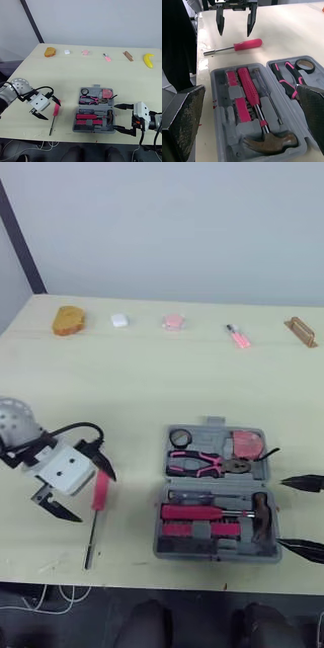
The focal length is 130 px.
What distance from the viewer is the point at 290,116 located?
217 mm

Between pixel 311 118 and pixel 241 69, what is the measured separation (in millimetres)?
222

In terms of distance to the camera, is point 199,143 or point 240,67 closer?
point 199,143

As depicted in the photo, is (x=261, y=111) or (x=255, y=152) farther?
(x=261, y=111)

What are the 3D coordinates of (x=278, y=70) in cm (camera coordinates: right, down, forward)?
(7.8, -2.3, 29.2)

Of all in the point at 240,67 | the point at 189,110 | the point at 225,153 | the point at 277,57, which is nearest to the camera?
the point at 189,110

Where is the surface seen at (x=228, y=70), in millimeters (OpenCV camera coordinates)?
(-32, -23, 298)

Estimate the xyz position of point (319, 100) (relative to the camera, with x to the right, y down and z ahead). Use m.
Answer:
(0.042, 0.010, 0.073)

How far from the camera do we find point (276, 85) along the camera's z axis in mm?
263

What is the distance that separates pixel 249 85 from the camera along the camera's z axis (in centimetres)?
25.8

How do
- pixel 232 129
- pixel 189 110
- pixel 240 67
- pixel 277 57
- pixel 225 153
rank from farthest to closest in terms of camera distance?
1. pixel 277 57
2. pixel 240 67
3. pixel 232 129
4. pixel 225 153
5. pixel 189 110

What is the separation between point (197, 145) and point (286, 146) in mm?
129

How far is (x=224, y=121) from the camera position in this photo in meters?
0.211

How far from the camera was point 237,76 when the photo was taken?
0.952 ft

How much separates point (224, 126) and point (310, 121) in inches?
5.86

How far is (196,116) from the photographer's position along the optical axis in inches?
3.15

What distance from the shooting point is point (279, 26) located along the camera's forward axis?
503mm

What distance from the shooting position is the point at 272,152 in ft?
0.591

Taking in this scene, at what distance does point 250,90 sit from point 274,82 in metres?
0.054

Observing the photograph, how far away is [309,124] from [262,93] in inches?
6.78

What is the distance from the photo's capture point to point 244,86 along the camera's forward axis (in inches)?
10.27

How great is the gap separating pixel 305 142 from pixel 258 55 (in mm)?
240
